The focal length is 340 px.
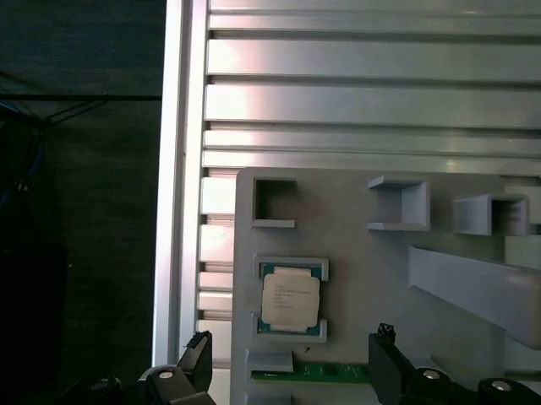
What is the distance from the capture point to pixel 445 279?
21.4 centimetres

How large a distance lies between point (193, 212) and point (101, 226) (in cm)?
99.6

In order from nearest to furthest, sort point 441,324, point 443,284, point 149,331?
point 443,284
point 441,324
point 149,331

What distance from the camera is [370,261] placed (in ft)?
0.885

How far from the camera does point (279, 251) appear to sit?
273 millimetres

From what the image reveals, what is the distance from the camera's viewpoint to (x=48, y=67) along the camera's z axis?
3.861ft

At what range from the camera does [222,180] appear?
11.12 inches

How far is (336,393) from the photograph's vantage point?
10.52 inches

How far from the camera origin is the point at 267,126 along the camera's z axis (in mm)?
284

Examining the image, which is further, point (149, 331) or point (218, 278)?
point (149, 331)

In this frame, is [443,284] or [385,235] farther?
[385,235]

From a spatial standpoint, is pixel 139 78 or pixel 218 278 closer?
pixel 218 278

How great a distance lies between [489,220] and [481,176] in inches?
2.26

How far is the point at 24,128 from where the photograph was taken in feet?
3.589

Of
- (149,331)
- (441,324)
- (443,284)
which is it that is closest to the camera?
(443,284)

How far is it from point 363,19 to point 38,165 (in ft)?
4.001

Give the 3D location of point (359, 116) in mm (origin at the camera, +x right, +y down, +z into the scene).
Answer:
(75, -76, 280)

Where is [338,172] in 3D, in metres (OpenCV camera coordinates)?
(0.056, -0.028, 0.274)

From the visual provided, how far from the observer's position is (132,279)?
112.3 centimetres

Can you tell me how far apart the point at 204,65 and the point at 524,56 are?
26.8 cm

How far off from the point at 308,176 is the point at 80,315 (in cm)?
115.4

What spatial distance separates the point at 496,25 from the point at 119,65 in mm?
1188

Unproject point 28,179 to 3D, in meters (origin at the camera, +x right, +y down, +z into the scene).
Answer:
(-0.839, -0.097, 1.153)
